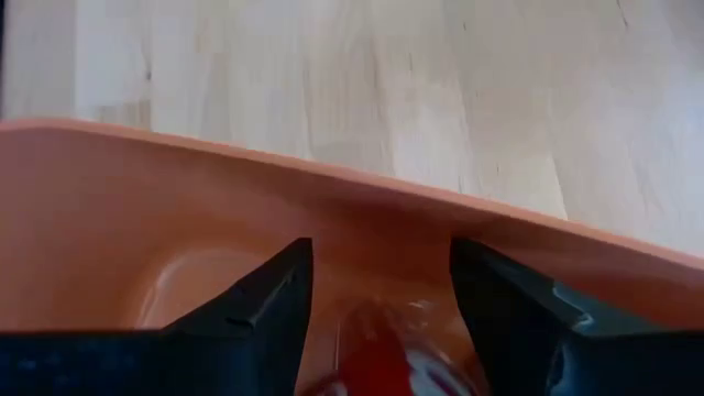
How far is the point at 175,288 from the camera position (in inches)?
6.89

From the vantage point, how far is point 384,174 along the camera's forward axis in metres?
0.20

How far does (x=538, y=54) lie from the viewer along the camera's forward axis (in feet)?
0.72

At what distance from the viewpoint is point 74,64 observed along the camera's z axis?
0.22 meters

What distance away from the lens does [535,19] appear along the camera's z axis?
0.735ft

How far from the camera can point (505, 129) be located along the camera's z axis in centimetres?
21.0

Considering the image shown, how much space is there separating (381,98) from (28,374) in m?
0.20

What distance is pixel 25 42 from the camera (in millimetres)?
218

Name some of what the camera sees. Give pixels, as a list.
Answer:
- red can [380,352]

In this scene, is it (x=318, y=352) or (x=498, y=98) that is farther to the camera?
(x=498, y=98)

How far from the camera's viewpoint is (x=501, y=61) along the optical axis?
218mm

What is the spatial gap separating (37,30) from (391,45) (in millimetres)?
219

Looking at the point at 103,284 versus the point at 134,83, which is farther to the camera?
the point at 134,83

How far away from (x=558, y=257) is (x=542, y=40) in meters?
0.18

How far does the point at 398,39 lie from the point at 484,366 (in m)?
0.19

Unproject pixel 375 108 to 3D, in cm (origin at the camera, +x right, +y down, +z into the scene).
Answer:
(1.4, -5.4, 21.2)

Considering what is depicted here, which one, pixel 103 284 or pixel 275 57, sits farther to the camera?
pixel 275 57

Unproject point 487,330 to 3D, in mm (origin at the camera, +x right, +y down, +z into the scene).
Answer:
(32, 31, 84)
